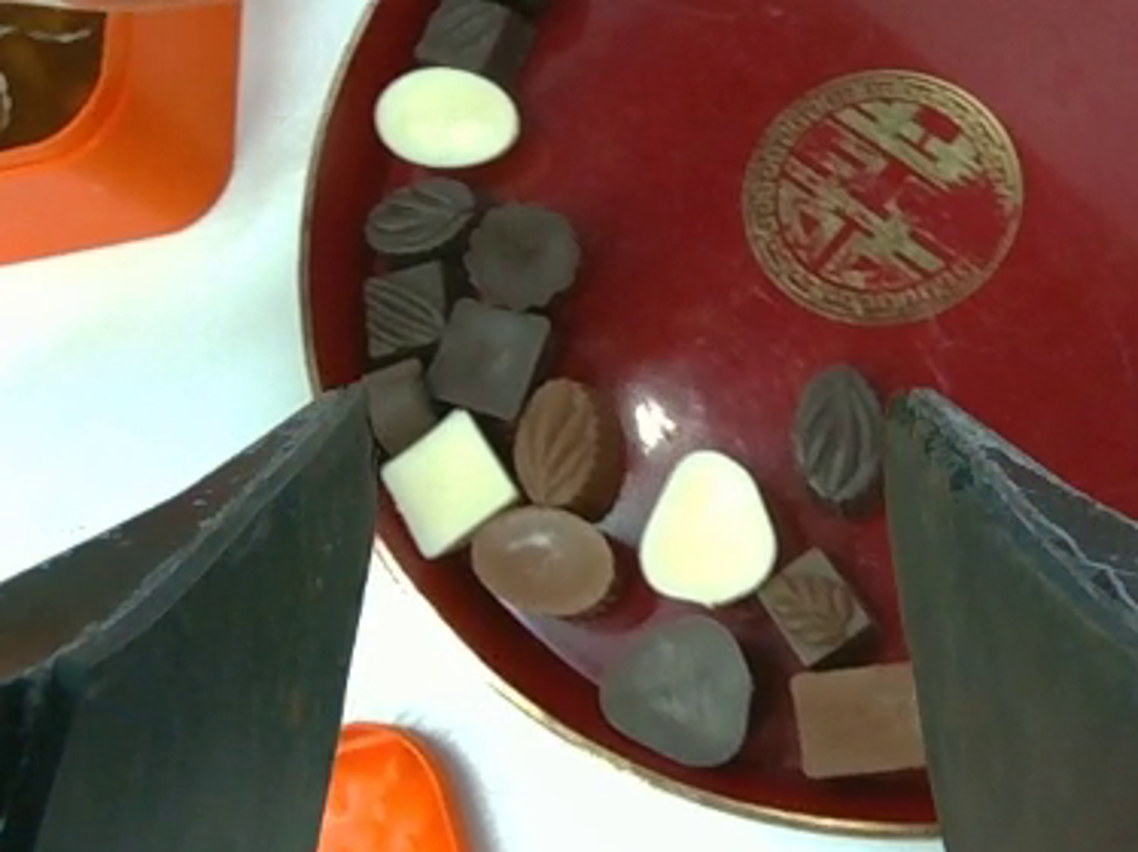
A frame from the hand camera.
Prompt: Would you say the chocolate seen at [677, 689] is wider than 2 in?
Response: no

Prompt: What's the camera's distance to the dark-red plate seen at [1051, 111]? In inches, please. Digits only.
Response: 13.1

Prompt: Is it the orange box seen at [120, 178] or the chocolate seen at [677, 689] that's farther from the camera?
Response: orange box

